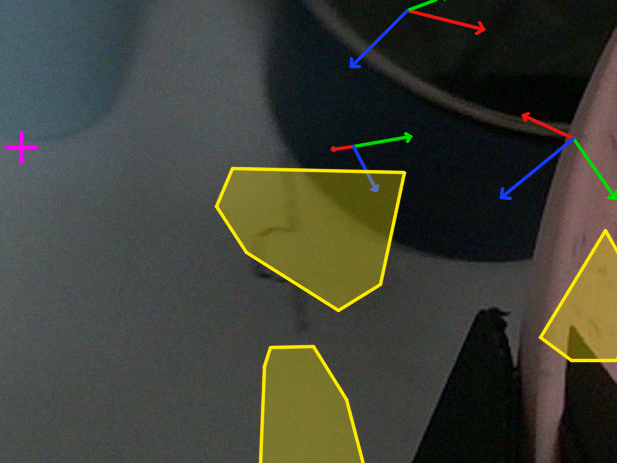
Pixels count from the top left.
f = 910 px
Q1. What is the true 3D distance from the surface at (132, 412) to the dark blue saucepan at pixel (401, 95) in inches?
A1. 4.9 in.

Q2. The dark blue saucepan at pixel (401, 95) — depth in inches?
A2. 10.2 in.

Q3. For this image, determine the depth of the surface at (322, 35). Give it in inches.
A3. 10.6 in.

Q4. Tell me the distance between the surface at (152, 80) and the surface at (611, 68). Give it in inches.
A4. 11.1 in.

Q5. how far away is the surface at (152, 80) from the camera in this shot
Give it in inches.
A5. 14.0 in.

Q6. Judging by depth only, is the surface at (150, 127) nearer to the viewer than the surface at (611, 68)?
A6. No.

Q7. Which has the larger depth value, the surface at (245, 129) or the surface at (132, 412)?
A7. The surface at (245, 129).

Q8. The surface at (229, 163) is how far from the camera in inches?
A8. 13.4 in.

